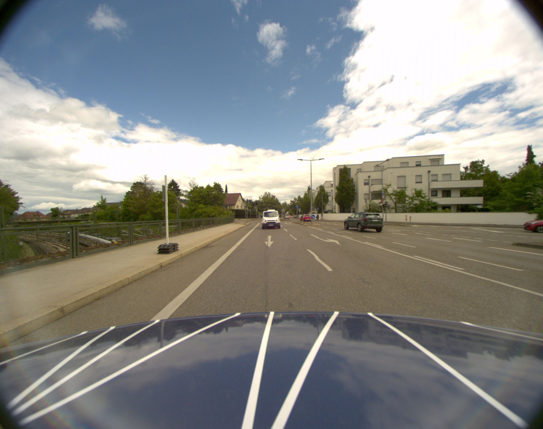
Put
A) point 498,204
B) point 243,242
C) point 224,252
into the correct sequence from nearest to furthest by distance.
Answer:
1. point 224,252
2. point 243,242
3. point 498,204

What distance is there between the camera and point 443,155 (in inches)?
1387

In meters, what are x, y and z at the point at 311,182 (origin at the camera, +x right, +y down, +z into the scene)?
(4.95, -4.34, 24.09)

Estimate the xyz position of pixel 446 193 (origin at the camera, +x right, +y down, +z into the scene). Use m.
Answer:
(31.40, -4.24, 34.42)

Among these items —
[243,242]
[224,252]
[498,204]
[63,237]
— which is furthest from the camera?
[498,204]

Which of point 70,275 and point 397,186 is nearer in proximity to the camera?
point 70,275

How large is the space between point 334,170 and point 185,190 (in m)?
38.5

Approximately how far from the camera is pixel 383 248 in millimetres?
8799

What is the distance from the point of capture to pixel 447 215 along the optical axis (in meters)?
27.2

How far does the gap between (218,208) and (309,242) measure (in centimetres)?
3127

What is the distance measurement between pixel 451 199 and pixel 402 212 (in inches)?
339

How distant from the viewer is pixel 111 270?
5.56m

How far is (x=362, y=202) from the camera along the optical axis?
3901cm

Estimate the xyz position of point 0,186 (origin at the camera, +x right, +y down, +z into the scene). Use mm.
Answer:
(-59193, -6464, 41423)

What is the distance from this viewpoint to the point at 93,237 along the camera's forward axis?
696 centimetres

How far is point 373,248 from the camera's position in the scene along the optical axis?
28.9 feet

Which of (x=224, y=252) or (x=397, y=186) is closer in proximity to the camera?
(x=224, y=252)

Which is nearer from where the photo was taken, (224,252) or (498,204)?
(224,252)

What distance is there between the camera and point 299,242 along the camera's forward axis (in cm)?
1107

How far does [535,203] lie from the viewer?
72.8 feet

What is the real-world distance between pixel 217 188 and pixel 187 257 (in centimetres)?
3715

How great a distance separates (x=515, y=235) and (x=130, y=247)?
25707mm

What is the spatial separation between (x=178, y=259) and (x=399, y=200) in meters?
36.6
